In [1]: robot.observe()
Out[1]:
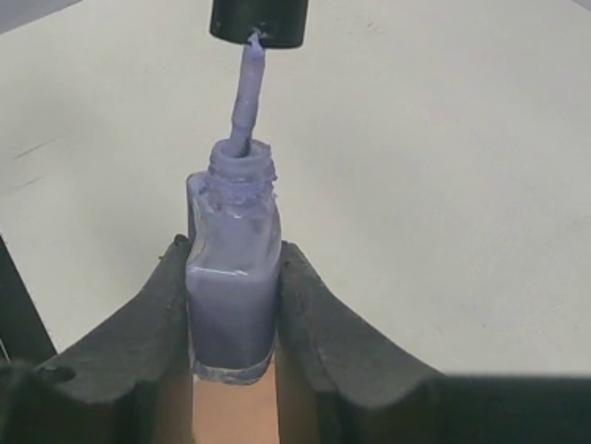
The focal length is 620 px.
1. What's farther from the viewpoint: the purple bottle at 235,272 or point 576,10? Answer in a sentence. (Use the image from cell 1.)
It would be point 576,10.
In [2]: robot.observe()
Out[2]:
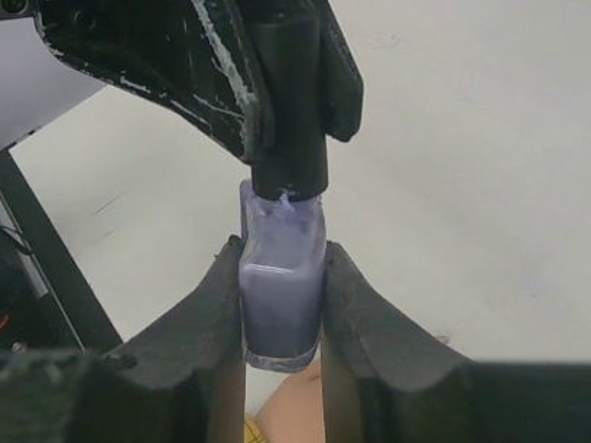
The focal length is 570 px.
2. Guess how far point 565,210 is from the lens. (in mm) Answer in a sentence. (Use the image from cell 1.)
I'd estimate 584 mm.
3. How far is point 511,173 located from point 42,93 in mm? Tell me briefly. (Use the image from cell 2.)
Somewhere around 658 mm.
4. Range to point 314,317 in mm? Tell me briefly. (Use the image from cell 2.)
Approximately 120 mm.
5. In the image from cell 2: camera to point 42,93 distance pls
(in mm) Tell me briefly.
Somewhere near 816 mm.
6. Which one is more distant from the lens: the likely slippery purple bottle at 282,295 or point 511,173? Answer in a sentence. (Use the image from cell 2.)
Point 511,173 is the more distant one.
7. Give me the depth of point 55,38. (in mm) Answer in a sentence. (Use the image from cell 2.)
It's roughly 136 mm from the lens.
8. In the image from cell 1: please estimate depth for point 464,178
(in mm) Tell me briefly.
Looks like 606 mm.
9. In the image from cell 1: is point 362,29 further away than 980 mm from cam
No.
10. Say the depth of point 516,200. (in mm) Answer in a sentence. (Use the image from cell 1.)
Its depth is about 591 mm.
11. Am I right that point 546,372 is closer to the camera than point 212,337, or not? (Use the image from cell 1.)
No.
